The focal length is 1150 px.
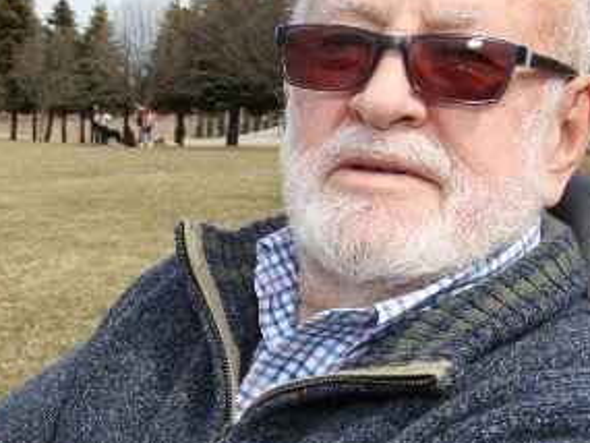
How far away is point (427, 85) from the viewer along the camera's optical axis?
1.63m

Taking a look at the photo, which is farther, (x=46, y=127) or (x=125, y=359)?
(x=46, y=127)

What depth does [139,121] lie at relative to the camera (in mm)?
45317

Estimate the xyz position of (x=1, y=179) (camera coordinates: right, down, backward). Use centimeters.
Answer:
(-637, -94, -2465)

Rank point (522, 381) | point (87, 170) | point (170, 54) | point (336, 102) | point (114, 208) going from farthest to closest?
point (170, 54) > point (87, 170) > point (114, 208) > point (336, 102) > point (522, 381)

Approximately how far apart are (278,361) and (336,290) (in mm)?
136

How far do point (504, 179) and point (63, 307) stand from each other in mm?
7393

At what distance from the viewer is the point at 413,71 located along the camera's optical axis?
5.36 feet

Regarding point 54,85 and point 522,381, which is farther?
point 54,85

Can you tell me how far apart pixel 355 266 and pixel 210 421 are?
301 millimetres

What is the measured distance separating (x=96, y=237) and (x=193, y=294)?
38.8 feet

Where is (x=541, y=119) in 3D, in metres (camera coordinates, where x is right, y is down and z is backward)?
(0.35, -0.14, -1.71)

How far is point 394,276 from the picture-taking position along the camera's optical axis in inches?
64.7

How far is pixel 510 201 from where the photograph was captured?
1669 millimetres

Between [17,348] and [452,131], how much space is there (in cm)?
602

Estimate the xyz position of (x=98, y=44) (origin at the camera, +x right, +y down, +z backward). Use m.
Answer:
(-10.42, -9.38, -61.07)

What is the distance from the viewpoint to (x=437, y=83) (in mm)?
1634

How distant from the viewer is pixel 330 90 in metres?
1.69

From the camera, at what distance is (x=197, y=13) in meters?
56.1

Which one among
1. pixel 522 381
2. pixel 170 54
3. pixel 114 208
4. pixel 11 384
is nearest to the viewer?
pixel 522 381

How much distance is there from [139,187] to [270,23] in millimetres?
26395

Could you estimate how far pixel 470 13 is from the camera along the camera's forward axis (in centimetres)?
165

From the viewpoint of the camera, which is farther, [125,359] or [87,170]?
[87,170]
